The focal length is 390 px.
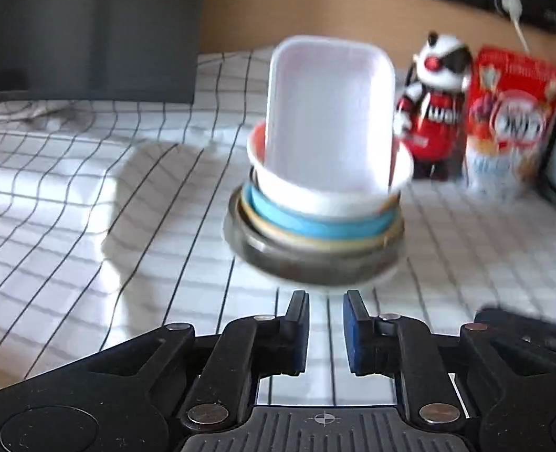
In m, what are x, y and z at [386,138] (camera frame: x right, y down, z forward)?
(0.101, -0.083, 0.354)

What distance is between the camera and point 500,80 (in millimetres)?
510

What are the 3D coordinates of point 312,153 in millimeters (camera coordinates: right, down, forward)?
(33, -70, 376)

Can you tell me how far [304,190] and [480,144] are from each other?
15.68 inches

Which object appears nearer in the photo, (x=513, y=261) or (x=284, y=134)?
(x=284, y=134)

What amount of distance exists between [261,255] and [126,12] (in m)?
0.437

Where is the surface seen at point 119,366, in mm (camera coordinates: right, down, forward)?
(-36, 31, 78)

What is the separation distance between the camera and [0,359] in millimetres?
255

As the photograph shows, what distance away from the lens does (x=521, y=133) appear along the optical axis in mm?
546

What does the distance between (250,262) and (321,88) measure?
0.579 feet

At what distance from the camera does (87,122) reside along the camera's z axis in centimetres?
64.1

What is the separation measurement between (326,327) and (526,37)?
643 mm

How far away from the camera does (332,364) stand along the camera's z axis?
300mm

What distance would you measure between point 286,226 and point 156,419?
0.881ft

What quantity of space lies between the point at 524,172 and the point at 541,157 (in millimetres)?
105

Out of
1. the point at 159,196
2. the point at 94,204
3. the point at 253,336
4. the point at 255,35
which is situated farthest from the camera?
the point at 255,35

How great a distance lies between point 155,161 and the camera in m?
0.517

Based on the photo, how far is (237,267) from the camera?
394 millimetres

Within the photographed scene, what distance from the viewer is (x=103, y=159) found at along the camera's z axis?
1.560 feet

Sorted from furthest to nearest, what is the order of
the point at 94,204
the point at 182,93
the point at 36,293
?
1. the point at 182,93
2. the point at 94,204
3. the point at 36,293

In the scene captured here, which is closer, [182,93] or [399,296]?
[399,296]

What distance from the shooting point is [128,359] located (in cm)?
8.1

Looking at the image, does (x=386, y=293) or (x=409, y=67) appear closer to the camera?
(x=386, y=293)
